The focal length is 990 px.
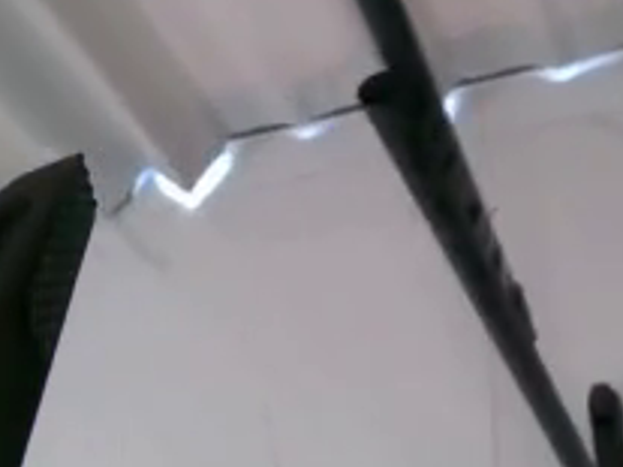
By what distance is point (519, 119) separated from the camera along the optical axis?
1.462 m

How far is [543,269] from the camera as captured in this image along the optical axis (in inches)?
51.04

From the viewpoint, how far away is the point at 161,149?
1.572 meters

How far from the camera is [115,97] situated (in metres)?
1.482

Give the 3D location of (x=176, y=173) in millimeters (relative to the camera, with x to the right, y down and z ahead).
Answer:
(-215, -98, 1610)

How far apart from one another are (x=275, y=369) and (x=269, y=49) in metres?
0.488

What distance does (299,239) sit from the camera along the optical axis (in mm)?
1494

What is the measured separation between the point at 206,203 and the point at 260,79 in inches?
8.71

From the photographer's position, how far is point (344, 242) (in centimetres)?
145.5

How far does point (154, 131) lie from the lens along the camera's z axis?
155.2cm

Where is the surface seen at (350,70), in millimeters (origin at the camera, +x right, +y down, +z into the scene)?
(63, -250, 1499)

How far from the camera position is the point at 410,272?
1.380 meters

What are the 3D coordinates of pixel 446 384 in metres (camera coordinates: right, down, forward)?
(0.177, 0.194, 1.257)

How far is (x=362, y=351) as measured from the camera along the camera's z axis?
1.335m

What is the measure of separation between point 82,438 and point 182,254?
31.8 centimetres
